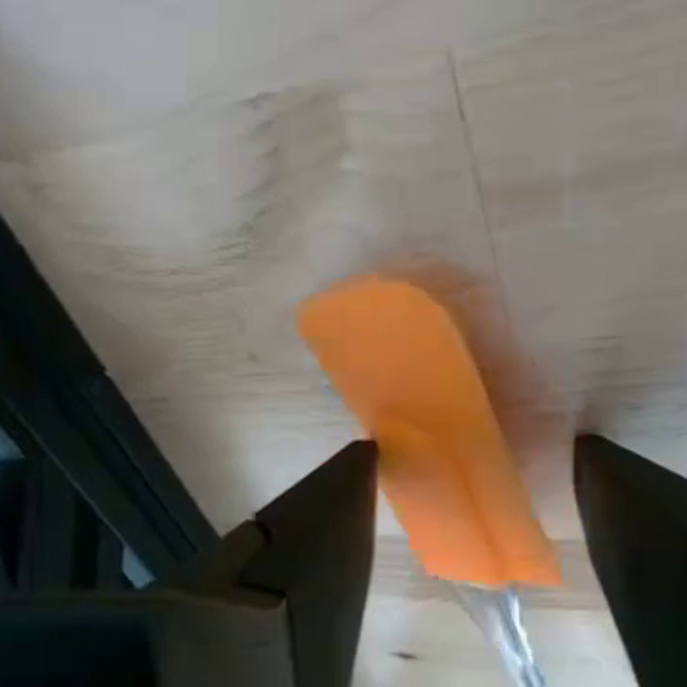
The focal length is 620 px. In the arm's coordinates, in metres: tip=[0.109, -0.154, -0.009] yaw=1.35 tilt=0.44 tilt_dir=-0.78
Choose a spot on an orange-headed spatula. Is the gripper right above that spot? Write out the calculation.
Orange-headed spatula: at (418, 430)
Spot straight below the gripper: (470, 457)
Error right in the picture ≈ -0.009 m
Error up in the picture ≈ 0.005 m
Picture right, in the arm's axes = (cos(yaw), sin(yaw)) = (cos(1.35), sin(1.35)) = (0.219, 0.976)
Picture up, in the arm's axes = (-sin(yaw), cos(yaw)) = (-0.976, 0.219)
Move = error right · picture right + error up · picture up = -0.009 · (0.219, 0.976) + 0.005 · (-0.976, 0.219) = (-0.007, -0.008) m
Goal = tip + move = (0.109, -0.154) + (-0.007, -0.008) = (0.102, -0.162) m
Length of the move = √((-0.007)² + (-0.008)²) = 0.011 m
Lined up (within 0.02 m)? 0.011 < 0.02, so yes
